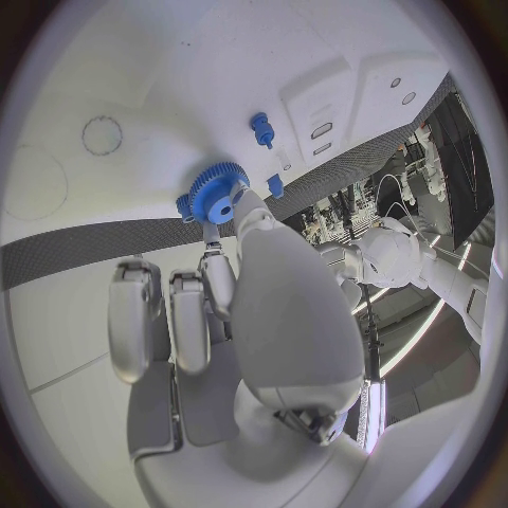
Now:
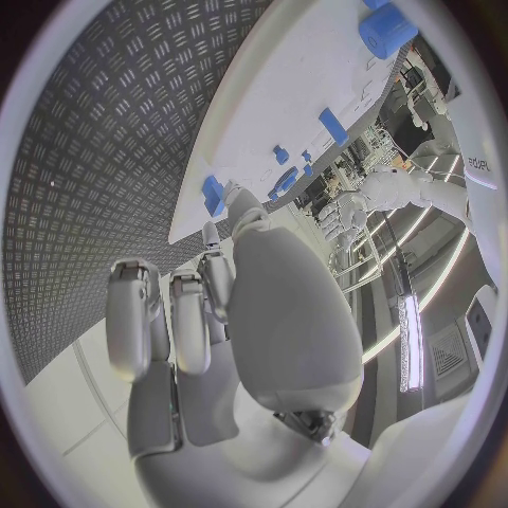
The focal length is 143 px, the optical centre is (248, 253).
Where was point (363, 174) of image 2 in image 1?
[349, 227]
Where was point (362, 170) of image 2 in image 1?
[349, 223]
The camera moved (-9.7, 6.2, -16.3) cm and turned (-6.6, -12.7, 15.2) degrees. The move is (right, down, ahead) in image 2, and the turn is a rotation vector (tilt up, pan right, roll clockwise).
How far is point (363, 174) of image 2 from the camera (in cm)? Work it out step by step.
In image 1: (349, 227)
Lens distortion: too large to triangulate
Depth by eye ≈ 62.6 cm
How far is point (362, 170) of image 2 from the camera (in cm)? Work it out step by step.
In image 1: (349, 223)
Lens distortion: too large to triangulate
Depth by eye ≈ 62.5 cm
